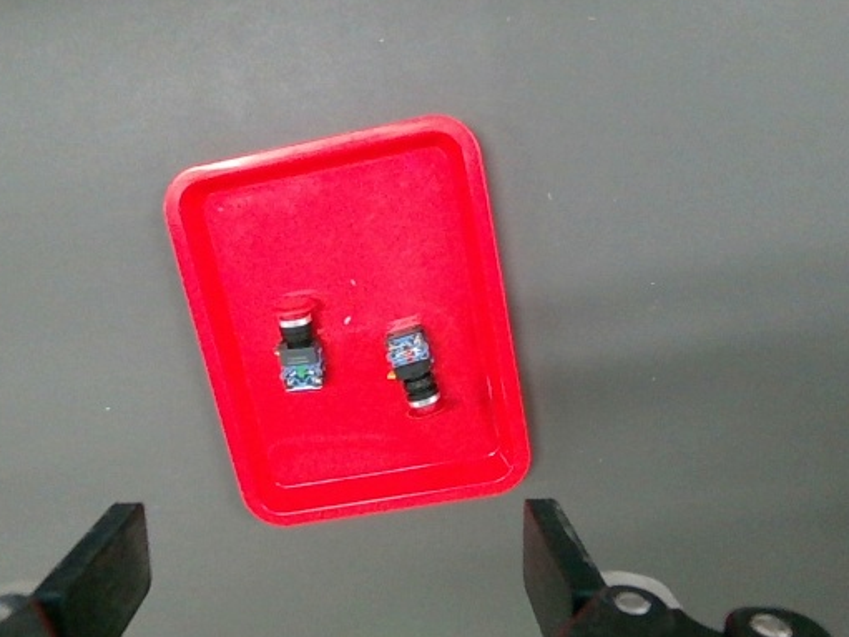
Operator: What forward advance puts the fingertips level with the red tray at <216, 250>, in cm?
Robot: 41.1 cm
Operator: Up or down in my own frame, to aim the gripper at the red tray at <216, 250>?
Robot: up
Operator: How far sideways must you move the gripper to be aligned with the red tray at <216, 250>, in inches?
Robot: 5.3 in left
